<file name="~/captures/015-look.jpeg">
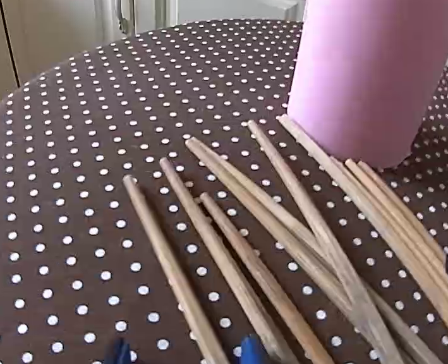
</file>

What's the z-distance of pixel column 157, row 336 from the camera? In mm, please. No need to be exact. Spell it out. one hundred twenty-seven millimetres
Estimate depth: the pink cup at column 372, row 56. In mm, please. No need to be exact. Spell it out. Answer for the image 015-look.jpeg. one hundred sixty-nine millimetres
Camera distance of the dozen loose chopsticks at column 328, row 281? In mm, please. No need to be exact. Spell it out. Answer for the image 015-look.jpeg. one hundred forty-eight millimetres
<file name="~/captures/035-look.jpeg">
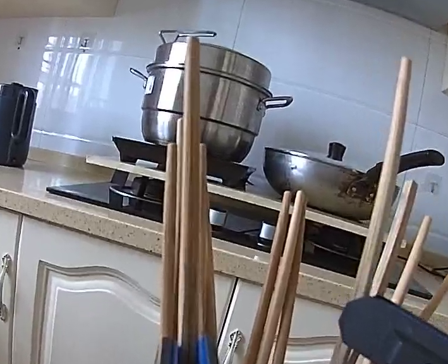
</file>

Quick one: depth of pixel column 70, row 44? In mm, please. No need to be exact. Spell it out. one thousand two hundred thirty-nine millimetres
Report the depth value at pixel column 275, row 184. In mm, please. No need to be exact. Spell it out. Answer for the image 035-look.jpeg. eight hundred twenty-two millimetres
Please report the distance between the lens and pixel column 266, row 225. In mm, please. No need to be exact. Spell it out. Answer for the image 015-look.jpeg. one hundred sixty-nine millimetres
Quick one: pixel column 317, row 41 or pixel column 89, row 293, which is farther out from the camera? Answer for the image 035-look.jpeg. pixel column 317, row 41
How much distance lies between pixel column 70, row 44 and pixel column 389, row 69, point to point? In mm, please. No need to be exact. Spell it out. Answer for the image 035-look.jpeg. one thousand forty-six millimetres
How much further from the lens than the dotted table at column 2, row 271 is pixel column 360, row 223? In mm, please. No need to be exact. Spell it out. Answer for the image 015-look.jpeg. forty millimetres
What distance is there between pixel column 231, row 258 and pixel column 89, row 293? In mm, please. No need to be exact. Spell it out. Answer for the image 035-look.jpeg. two hundred sixty-two millimetres
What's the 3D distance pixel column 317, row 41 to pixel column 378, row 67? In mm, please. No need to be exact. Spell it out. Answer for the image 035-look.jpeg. two hundred millimetres
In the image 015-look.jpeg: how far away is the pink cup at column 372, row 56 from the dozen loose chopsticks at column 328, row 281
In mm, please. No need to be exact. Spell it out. one hundred six millimetres
